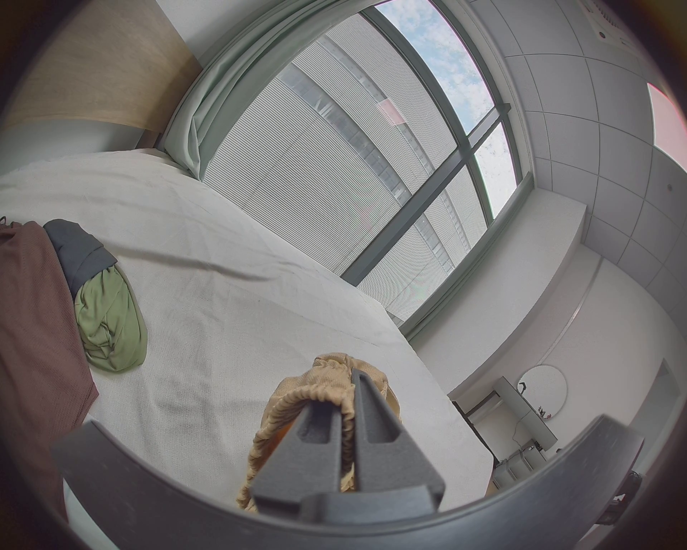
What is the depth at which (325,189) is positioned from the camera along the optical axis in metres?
1.147

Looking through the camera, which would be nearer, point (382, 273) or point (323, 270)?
point (323, 270)

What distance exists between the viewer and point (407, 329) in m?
1.932

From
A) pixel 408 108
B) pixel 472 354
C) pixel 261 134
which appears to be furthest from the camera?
pixel 472 354

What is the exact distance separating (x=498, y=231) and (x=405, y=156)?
1471 mm

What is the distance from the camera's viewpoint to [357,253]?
1.519 meters

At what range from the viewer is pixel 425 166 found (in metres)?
1.336

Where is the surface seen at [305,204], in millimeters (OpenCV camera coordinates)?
(-245, -461, 1146)

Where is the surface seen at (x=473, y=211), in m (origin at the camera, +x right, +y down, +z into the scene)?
(1.410, -0.684, 1.680)

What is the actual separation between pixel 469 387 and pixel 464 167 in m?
2.389

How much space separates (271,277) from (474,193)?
2.054 m

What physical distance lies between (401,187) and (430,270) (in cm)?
90.7

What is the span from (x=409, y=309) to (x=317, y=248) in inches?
50.00

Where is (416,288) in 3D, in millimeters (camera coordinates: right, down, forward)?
(773, 136, 1864)

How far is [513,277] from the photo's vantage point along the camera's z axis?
1.514 m

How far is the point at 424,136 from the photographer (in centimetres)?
118.3

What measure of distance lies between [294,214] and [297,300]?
73.8cm

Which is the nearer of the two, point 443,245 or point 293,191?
point 293,191

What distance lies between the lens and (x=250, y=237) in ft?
2.421

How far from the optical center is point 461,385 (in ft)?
4.959

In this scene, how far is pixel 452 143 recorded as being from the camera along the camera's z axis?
4.262 feet

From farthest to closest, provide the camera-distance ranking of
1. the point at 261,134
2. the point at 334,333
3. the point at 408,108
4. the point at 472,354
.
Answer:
1. the point at 472,354
2. the point at 408,108
3. the point at 261,134
4. the point at 334,333

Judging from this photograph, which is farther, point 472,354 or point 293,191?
point 472,354
